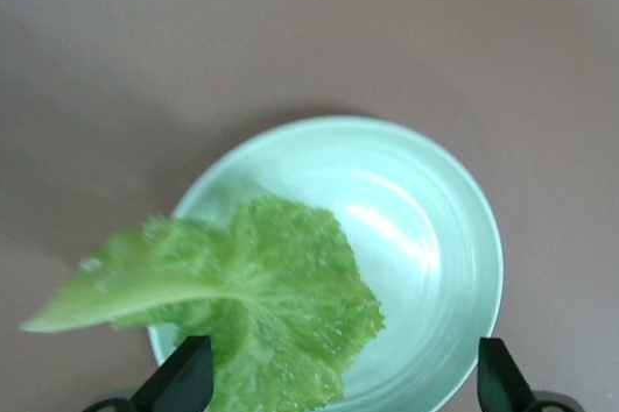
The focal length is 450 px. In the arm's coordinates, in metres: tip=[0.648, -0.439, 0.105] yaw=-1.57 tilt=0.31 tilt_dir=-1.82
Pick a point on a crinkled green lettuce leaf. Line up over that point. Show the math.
Crinkled green lettuce leaf: pixel (271, 310)
Spot straight below the gripper: (306, 279)
Offset right in the image ≈ -0.021 m
Offset up in the image ≈ -0.012 m
Image right, in the arm's axes = (cos(yaw), sin(yaw)) = (cos(-1.57), sin(-1.57)) = (0.001, -1.000)
Image up, in the arm's axes = (-sin(yaw), cos(yaw)) = (1.000, 0.001)
Move = offset right · image right + offset up · image up = -0.021 · (0.001, -1.000) + (-0.012) · (1.000, 0.001) = (-0.012, 0.021) m
Goal = tip + move = (0.648, -0.439) + (-0.012, 0.021) = (0.636, -0.418) m
Length of the move = √((-0.012)² + 0.021²) = 0.024 m
Lined up before moving (within 0.02 m)? 0.024 ≥ 0.02, so no
